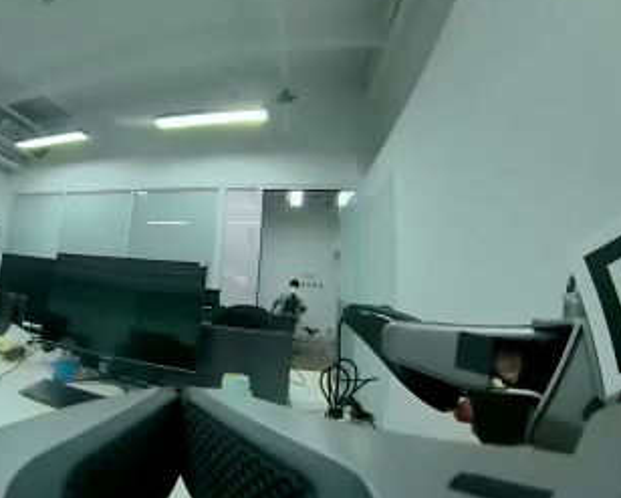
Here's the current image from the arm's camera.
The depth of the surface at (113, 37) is 2.62 m.
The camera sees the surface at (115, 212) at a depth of 3.97 m.
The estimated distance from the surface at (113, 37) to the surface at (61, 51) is 0.81 m.
